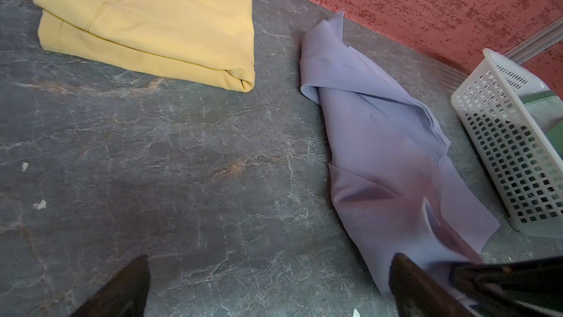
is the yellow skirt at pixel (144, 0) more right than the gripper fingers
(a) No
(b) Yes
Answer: (a) No
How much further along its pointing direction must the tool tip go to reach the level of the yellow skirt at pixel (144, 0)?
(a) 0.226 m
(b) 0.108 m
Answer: (a) 0.226 m
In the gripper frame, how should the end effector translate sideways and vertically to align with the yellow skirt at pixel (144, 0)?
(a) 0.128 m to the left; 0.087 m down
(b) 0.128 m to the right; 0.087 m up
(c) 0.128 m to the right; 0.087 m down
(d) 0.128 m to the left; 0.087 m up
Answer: (d) 0.128 m to the left; 0.087 m up
